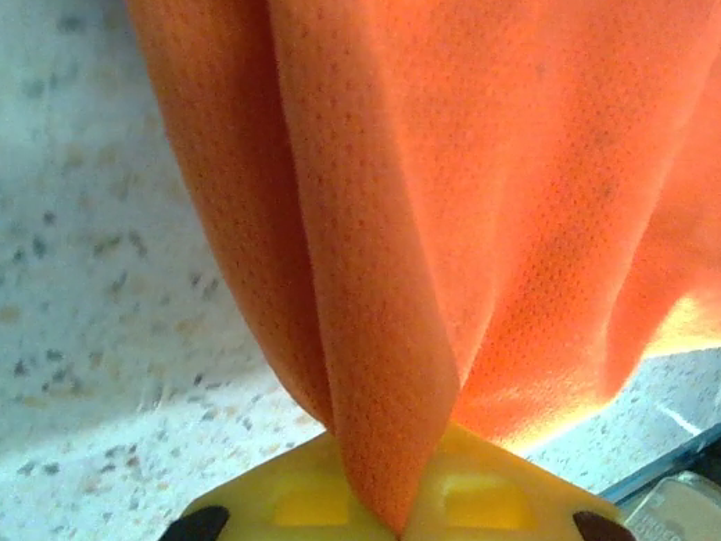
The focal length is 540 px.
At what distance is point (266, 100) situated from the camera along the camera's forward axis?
0.225 ft

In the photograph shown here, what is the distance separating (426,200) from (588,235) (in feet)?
0.14

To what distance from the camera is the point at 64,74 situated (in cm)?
6.9

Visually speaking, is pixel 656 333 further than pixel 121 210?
Yes

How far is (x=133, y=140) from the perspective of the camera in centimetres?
7.6

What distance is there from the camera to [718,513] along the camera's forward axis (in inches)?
10.06

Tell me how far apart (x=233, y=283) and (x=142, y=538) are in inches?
2.71

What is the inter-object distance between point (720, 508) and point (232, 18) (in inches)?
12.16

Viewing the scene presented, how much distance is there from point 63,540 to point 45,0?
0.302ft

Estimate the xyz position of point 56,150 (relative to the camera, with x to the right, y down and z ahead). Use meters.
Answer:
(-0.040, -0.016, 0.072)

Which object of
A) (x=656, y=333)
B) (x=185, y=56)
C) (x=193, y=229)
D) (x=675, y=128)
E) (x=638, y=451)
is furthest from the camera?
(x=638, y=451)

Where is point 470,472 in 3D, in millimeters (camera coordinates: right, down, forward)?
(15, 27, 72)

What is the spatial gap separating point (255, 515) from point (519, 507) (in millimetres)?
32

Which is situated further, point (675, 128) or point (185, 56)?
point (675, 128)

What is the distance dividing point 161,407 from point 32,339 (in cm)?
2.6

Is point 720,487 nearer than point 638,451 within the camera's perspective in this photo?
No

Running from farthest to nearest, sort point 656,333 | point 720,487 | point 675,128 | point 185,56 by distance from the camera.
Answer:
1. point 720,487
2. point 656,333
3. point 675,128
4. point 185,56

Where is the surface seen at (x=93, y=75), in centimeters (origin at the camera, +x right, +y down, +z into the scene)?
(-3.4, -2.5, 7.0)

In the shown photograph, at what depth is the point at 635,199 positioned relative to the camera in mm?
111

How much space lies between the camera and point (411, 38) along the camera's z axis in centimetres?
8.0

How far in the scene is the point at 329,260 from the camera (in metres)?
0.07

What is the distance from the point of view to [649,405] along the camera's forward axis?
0.721 feet

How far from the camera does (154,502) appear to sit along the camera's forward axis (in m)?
0.11
